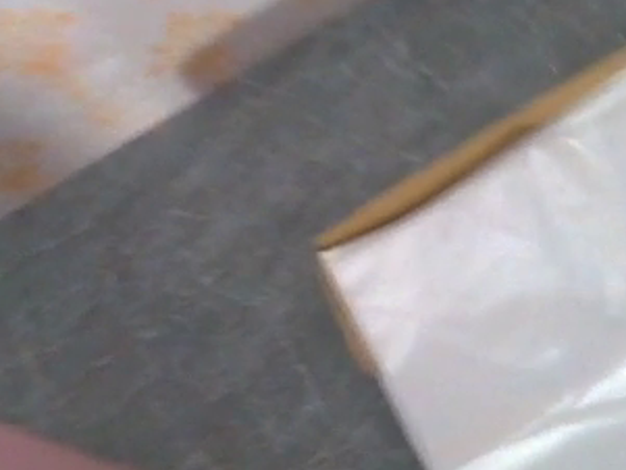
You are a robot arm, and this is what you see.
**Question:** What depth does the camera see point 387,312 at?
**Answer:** 0.341m.

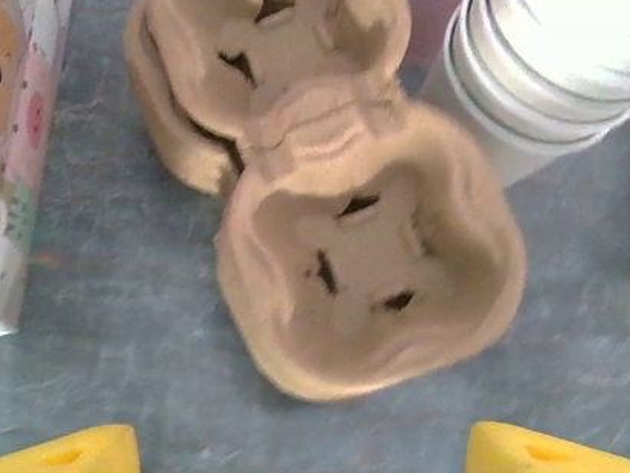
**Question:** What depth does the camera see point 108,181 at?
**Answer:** 0.328m.

